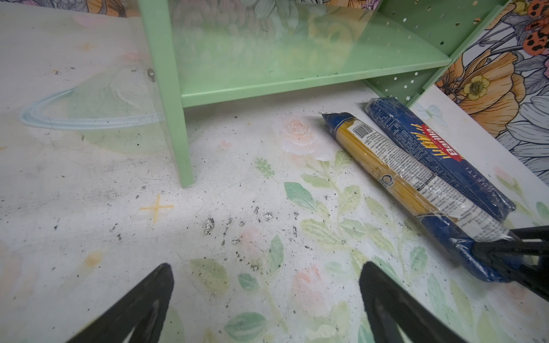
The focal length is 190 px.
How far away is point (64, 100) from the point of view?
262 mm

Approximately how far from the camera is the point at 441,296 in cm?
23.2

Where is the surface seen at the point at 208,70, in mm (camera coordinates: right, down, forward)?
(-49, -73, 160)

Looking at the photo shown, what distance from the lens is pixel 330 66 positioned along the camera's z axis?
217 mm

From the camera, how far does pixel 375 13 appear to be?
416 millimetres

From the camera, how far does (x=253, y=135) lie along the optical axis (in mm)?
307

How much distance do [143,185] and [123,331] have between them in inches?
7.49

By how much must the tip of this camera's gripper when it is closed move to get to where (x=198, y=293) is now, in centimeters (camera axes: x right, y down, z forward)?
(-6.4, 6.0, 8.5)

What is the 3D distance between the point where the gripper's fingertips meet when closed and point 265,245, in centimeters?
12.8

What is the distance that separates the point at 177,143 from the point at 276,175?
5.67 inches

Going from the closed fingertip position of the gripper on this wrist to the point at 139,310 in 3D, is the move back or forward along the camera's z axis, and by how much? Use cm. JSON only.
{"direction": "back", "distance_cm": 2.5}

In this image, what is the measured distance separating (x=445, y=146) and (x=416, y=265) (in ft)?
0.72

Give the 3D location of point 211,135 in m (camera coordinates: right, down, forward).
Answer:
(-0.084, -0.042, 0.288)

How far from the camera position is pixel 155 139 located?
261 mm

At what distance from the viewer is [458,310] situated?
0.23m

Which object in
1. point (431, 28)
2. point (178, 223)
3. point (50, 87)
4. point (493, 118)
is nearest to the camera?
point (178, 223)

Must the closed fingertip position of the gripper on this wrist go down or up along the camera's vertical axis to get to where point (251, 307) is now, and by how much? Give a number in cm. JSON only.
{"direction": "down", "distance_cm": 7.5}

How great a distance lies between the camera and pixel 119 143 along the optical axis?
0.804 ft

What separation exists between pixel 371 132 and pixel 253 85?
0.25 meters

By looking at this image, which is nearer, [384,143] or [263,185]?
[263,185]

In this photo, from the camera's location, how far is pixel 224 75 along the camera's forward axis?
16.2cm

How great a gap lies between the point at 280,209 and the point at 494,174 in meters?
0.49

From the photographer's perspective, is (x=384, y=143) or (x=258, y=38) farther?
(x=384, y=143)

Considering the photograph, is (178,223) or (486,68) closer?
(178,223)

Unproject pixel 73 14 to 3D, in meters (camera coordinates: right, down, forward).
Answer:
(-0.380, -0.275, 0.376)

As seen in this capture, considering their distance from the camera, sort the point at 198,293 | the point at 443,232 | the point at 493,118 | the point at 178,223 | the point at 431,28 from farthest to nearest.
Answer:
the point at 493,118 → the point at 431,28 → the point at 443,232 → the point at 178,223 → the point at 198,293

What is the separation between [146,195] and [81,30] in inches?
14.21
